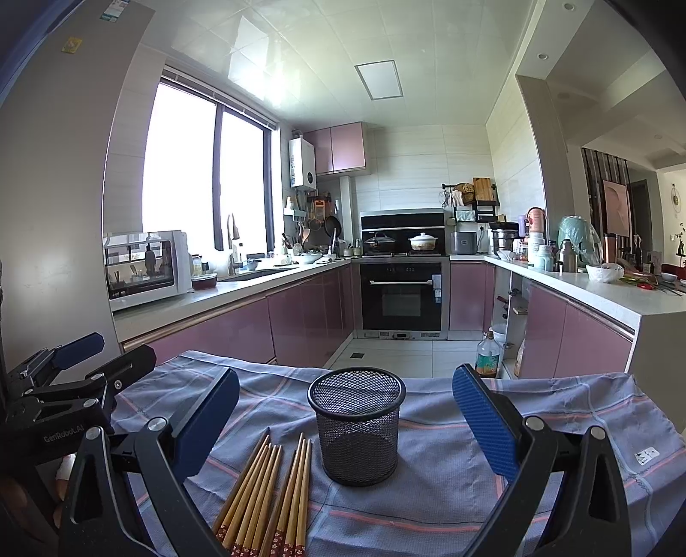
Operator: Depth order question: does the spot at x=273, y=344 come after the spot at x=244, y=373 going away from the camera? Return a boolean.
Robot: true
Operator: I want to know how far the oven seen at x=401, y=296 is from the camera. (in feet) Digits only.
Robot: 7.8
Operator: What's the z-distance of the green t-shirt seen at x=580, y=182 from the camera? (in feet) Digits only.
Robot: no green t-shirt in view
